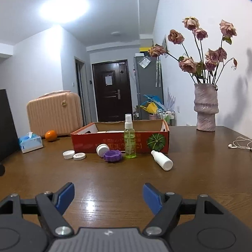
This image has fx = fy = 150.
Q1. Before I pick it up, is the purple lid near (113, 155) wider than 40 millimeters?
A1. Yes.

